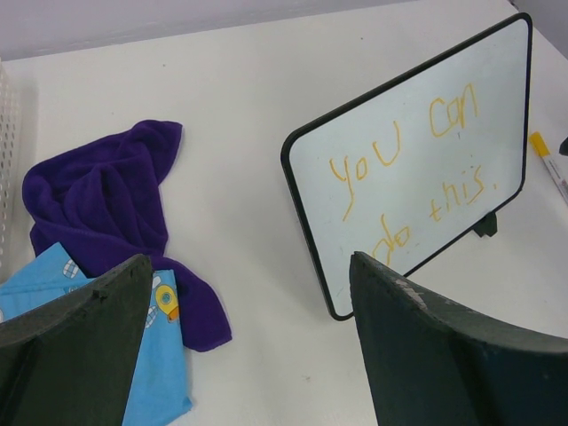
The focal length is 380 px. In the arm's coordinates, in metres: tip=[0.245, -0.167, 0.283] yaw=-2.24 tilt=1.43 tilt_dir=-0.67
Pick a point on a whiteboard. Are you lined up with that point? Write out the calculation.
Whiteboard: pixel (404, 166)
Spot straight below the gripper: (240, 374)
Gap right in the picture ≈ 0.147 m
Gap up in the picture ≈ 0.159 m
Picture right, in the arm's axes = (cos(yaw), sin(yaw)) = (cos(-2.24), sin(-2.24)) = (-0.620, -0.784)
Picture up, in the arm's axes = (-sin(yaw), cos(yaw)) = (0.784, -0.620)
Move = gap right * picture right + gap up * picture up = 0.147 * (-0.620, -0.784) + 0.159 * (0.784, -0.620) = (0.034, -0.214) m
Goal = tip + move = (0.245, -0.167) + (0.034, -0.214) = (0.279, -0.381) m
Length of the move = sqrt(0.034^2 + (-0.214)^2) = 0.217 m
Lined up (within 0.02 m)? 0.217 >= 0.02, so no
